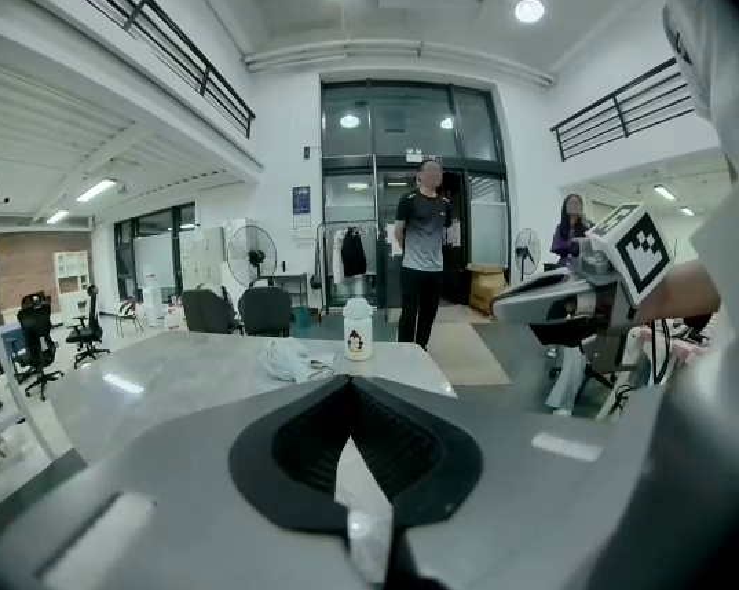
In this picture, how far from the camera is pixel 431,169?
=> ~145.9 cm
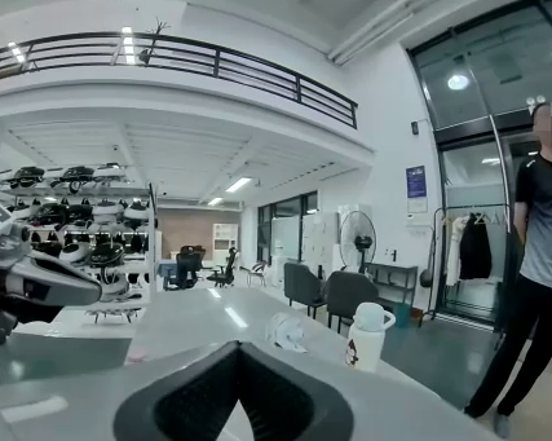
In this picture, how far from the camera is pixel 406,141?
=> ~277.6 cm
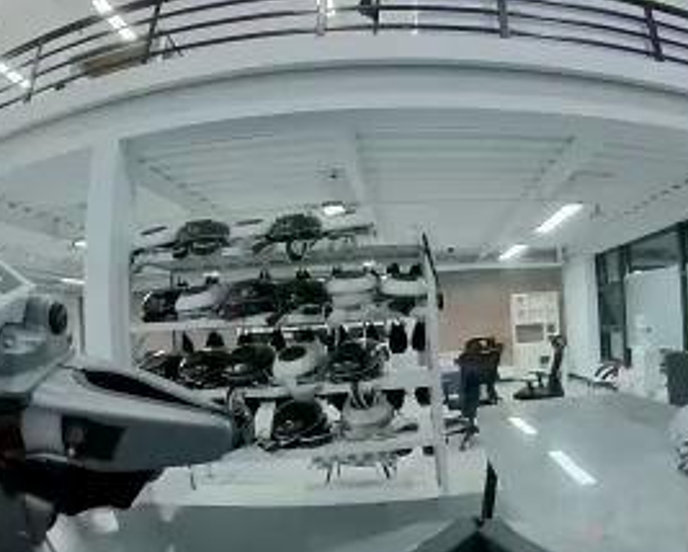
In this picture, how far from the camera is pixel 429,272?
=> ~220.6 cm
